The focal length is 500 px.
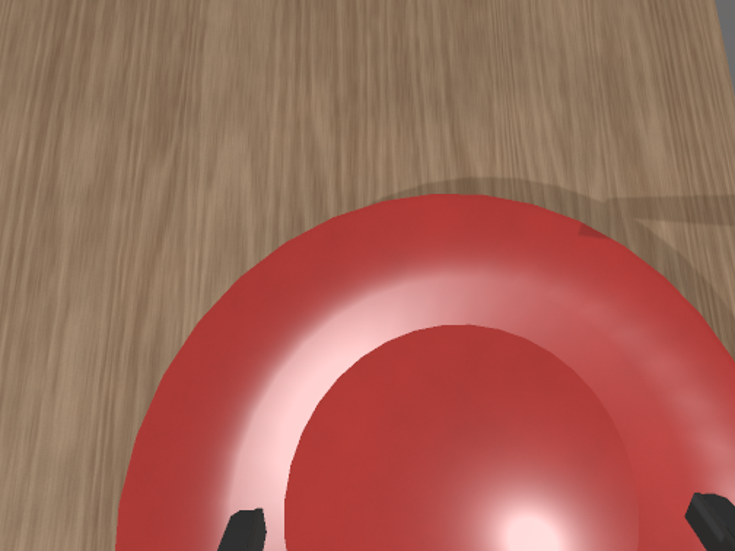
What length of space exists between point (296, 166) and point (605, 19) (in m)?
0.203

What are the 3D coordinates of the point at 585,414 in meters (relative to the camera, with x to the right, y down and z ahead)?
(0.100, 0.064, 0.221)

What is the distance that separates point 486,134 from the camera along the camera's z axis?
0.850ft

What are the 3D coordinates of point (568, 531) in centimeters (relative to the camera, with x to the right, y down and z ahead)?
(8.6, 11.0, 20.7)

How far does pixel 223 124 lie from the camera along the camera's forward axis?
0.246m

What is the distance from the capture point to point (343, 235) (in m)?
0.215

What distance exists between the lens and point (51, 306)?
0.707 feet

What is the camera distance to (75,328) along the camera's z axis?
8.42 inches

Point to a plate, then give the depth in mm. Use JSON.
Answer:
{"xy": [449, 439], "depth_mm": 213}

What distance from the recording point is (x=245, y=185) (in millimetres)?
238

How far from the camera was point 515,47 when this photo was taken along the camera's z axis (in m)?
0.276

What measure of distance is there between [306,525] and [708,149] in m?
0.284

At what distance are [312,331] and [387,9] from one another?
0.182 m

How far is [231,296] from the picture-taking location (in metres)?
0.201
